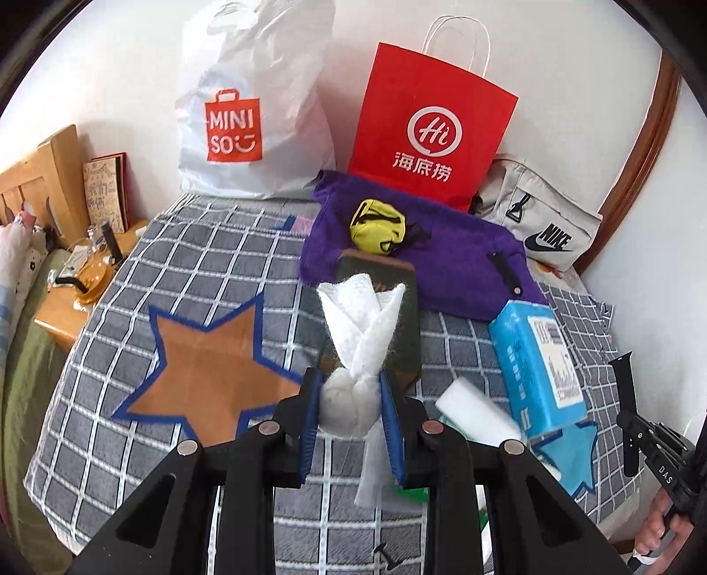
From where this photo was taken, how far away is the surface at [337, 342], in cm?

~12.9 cm

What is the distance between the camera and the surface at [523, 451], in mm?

~61 mm

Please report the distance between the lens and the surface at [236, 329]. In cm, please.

~24.8 cm

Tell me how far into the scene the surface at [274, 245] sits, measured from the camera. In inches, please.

~13.0 in

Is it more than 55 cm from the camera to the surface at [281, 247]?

no

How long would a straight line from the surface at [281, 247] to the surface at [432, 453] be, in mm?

~306 mm

